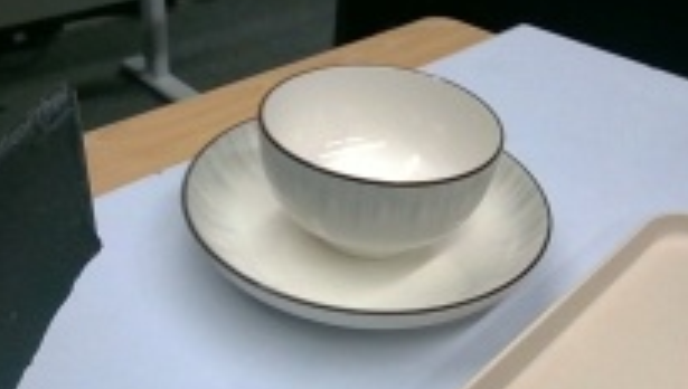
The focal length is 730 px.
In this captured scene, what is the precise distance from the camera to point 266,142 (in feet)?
1.05

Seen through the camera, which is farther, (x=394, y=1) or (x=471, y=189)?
(x=394, y=1)

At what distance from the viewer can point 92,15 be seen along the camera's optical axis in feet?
7.70

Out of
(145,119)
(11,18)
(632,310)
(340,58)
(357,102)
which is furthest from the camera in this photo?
(11,18)

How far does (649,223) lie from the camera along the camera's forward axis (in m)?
0.39

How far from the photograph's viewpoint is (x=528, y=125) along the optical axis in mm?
503

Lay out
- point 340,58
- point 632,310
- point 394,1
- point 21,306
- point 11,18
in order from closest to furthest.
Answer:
point 21,306 < point 632,310 < point 340,58 < point 394,1 < point 11,18

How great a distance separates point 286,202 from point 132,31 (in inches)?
84.86

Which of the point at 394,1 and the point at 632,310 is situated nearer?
the point at 632,310

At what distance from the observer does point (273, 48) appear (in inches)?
89.01

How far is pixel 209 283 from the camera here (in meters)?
0.35

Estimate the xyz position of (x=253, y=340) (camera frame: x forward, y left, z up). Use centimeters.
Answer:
(32.1, 3.9, -6.3)

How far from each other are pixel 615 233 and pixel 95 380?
276mm

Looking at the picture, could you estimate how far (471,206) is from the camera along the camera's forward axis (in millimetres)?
325

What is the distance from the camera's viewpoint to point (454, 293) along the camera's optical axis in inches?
13.42

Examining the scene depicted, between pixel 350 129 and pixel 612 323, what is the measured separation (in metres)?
0.16

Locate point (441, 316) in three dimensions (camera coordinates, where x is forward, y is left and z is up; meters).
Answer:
(0.301, -0.040, -0.050)

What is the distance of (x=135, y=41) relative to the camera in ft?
7.39

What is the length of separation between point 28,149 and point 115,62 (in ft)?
7.11

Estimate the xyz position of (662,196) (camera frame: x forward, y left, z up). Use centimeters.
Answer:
(43.9, -19.4, -0.1)

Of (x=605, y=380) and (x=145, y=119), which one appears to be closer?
(x=605, y=380)

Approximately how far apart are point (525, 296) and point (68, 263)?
29.2 cm

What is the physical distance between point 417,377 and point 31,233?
24.7 centimetres
